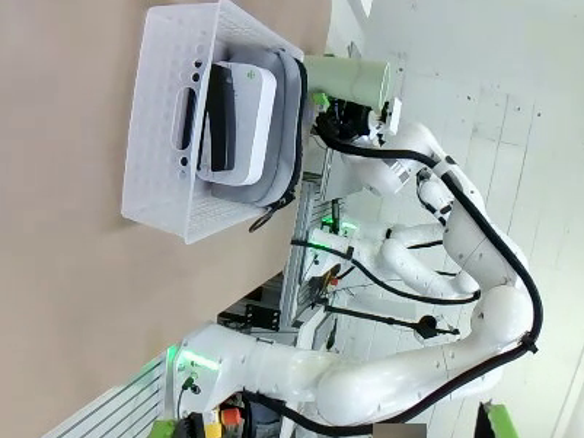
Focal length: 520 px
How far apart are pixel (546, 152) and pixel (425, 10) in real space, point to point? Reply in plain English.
Measured point to point, pixel (546, 152) and pixel (425, 10) are 1.25 m apart.
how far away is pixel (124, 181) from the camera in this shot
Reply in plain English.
The range from the camera to pixel (124, 181) is 0.47 m.
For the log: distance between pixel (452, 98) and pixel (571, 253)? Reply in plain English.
As the crow flies, pixel (452, 98) to pixel (571, 253) is 1.32 m.
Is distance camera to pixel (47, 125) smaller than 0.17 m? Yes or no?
No
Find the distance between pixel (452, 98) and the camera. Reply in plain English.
The depth of pixel (452, 98) is 3.38 m.
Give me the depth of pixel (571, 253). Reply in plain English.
From the viewpoint of this photo, pixel (571, 253) is 3.18 m away.
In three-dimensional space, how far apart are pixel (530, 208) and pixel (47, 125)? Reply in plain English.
The direct distance between pixel (530, 208) and pixel (47, 125) works out to 3.41 m.
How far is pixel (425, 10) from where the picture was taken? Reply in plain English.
The distance from the camera to pixel (425, 10) comes out to 3.37 m.
